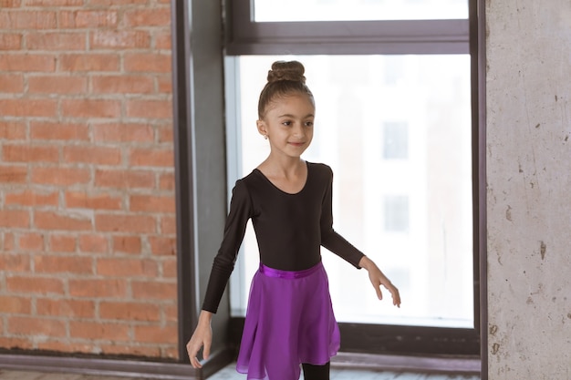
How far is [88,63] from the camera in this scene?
5147 mm

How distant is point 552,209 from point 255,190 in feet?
2.70

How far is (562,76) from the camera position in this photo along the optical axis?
4.04 meters

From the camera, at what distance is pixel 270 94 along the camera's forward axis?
12.6 ft

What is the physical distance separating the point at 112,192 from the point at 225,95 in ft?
1.72

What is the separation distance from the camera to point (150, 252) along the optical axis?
518cm

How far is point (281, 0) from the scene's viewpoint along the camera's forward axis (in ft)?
17.1

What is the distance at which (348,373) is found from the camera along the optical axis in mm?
5183

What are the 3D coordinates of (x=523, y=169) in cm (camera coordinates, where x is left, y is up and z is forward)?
(-63, 6, 411)

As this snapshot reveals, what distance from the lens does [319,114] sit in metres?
5.22

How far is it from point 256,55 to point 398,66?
0.51 meters

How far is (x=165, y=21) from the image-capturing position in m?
5.01

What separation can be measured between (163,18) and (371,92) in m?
0.73

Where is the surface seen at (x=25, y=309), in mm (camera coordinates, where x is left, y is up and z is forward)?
(913, -419, 5404)

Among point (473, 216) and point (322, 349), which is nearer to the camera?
point (322, 349)

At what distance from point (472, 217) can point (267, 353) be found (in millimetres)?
1260

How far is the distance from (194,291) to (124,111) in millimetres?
642

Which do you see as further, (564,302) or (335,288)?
(335,288)

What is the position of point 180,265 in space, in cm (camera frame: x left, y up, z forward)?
(35, -25, 508)

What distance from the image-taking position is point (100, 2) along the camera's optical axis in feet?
16.7
